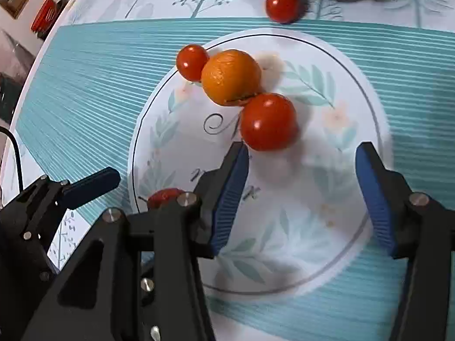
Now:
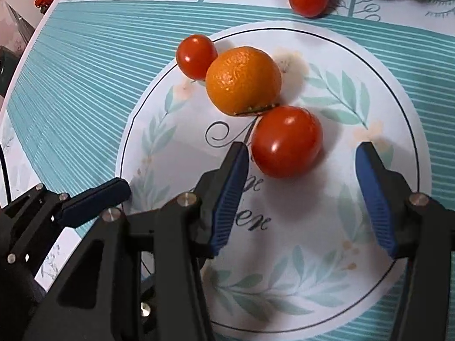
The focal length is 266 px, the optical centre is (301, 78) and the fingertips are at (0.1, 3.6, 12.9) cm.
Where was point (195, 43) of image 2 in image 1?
[191, 51]
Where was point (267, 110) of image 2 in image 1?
[251, 98]
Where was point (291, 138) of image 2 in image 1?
[271, 118]
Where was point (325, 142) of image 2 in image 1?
[299, 121]
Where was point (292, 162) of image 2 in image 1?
[274, 138]
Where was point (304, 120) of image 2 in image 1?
[281, 103]
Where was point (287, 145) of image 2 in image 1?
[268, 124]
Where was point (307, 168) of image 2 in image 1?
[286, 142]
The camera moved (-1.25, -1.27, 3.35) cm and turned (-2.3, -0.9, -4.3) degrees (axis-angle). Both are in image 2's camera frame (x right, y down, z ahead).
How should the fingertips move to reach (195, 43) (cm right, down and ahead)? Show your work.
In image 1: (191, 51)
Lens distortion: small
Corrected for the turn = (191, 51) rotated by (2.3, 0.9, 4.3) degrees = (198, 32)
Disparity in y = 32 - 43 = -11 px
Pixels from centre = 32 - 78 = -46 px
Depth = (focal length * move down - pixels from centre * move ahead) / disparity = (266 * (-1.27) - (-46) * 3.35) / (-11) = (-337.82 - (-154.1)) / (-11) = -183.72 / (-11) = 16.7 cm
Right of the camera: about -7.1 cm
Down from the camera: about -2.4 cm
From the fingertips = (right, down, depth) - fingertips = (-7.1, -2.4, 16.7) - (0.1, 3.6, 12.9) = (-7.2, -6.0, 3.8) cm
Between the fingers? no
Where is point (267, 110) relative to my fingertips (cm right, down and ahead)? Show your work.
In image 1: (251, 98)
Lens distortion: small
Corrected for the turn = (251, 98) rotated by (2.3, 0.9, 4.3) degrees = (254, 84)
Disparity in y = 84 - 110 = -26 px
Pixels from centre = 84 - 78 = 6 px
Depth = (focal length * move down - pixels from centre * move ahead) / disparity = (266 * (-1.27) - 6 * 3.35) / (-26) = (-337.82 - 20.1) / (-26) = -357.92 / (-26) = 13.8 cm
Right of the camera = (x - centre x) * depth / focal length = (267 - 301) * 13.8 / 266 = -1.8 cm
Down from the camera = (y - centre y) * depth / focal length = (110 - 78) * 13.8 / 266 = 1.7 cm
From the fingertips = (right, down, depth) - fingertips = (-1.8, 1.7, 13.8) - (0.1, 3.6, 12.9) = (-1.9, -1.9, 0.9) cm
Between the fingers? maybe
